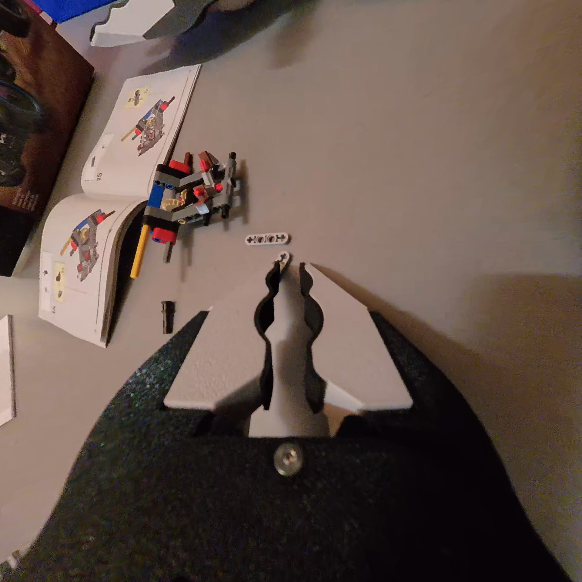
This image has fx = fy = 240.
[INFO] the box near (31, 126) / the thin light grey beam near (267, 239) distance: 29 cm.
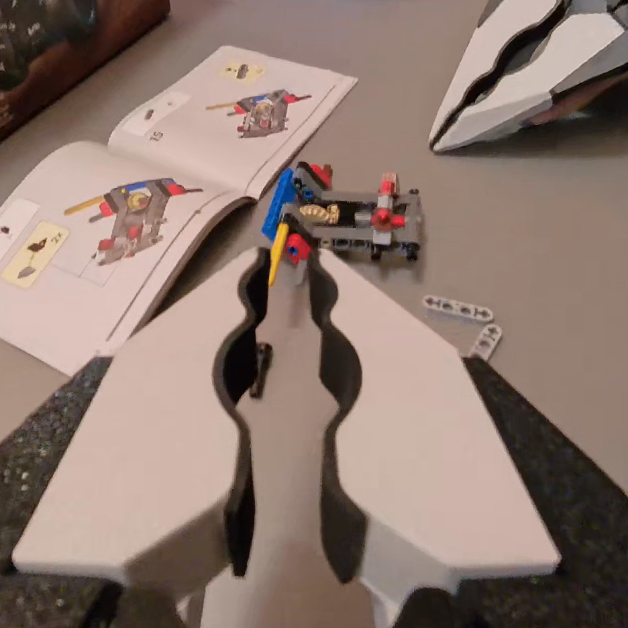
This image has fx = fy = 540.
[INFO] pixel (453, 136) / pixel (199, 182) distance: 14 cm.
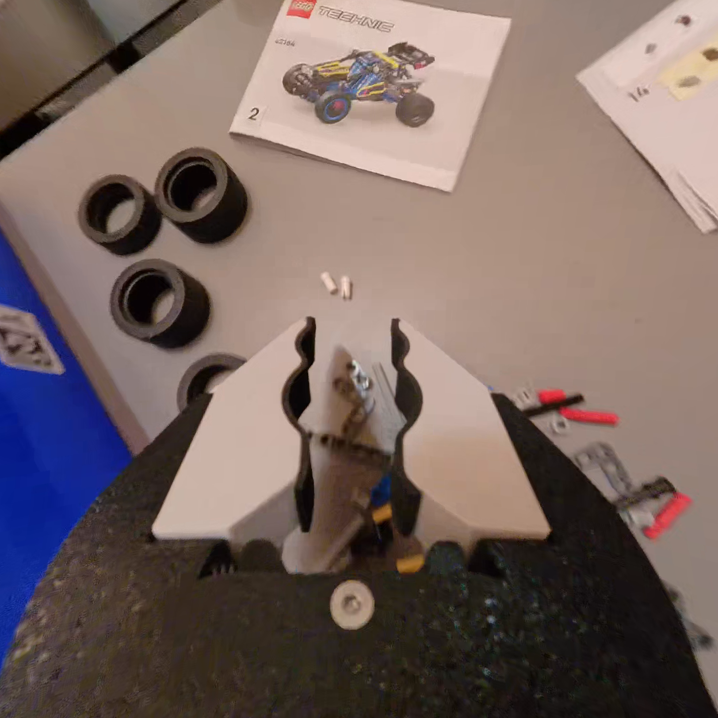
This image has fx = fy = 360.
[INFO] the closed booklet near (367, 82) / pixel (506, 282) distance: 14 cm.
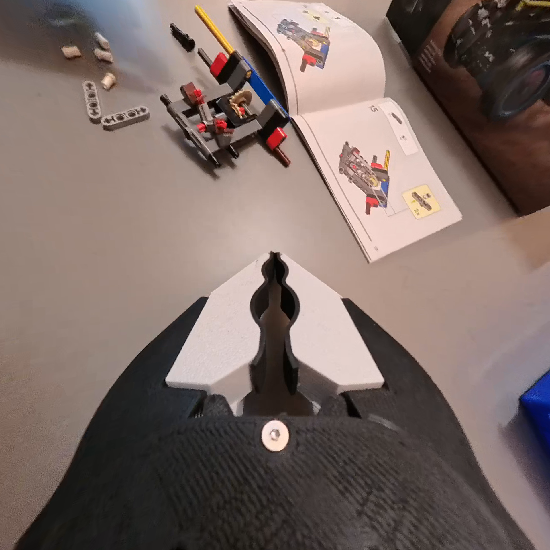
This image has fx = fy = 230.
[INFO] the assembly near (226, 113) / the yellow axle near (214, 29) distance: 6 cm.
